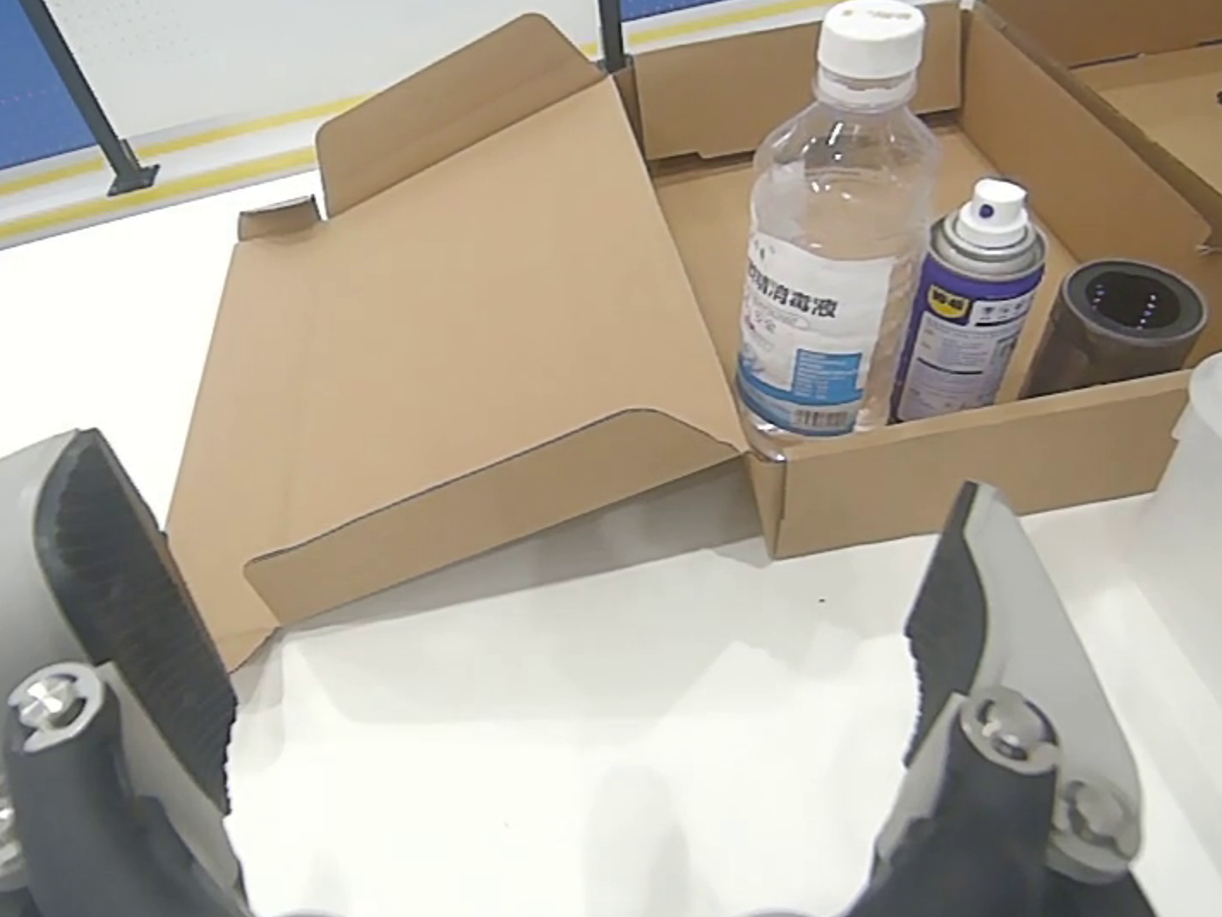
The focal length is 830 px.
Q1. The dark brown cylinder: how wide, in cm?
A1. 6

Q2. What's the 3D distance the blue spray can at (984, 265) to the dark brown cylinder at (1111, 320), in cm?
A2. 7

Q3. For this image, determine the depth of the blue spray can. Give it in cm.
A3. 30

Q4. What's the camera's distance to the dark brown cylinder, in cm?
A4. 32

